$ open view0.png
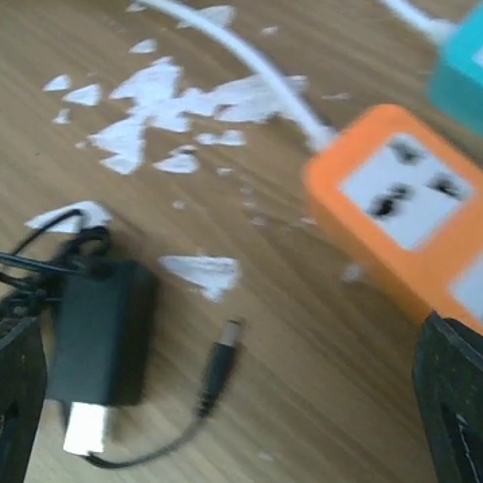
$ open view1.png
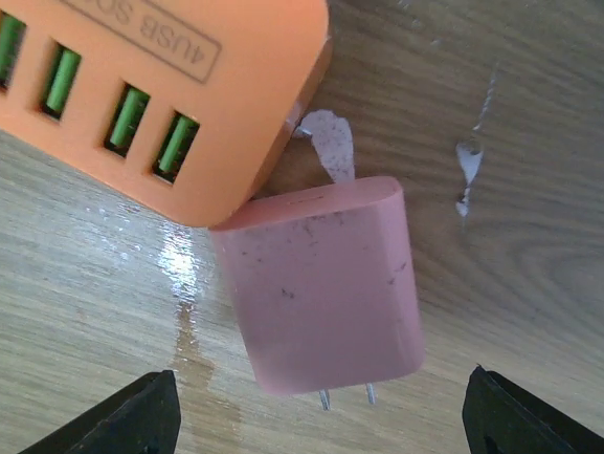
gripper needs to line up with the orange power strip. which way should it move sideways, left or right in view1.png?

left

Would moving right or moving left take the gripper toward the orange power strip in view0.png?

right

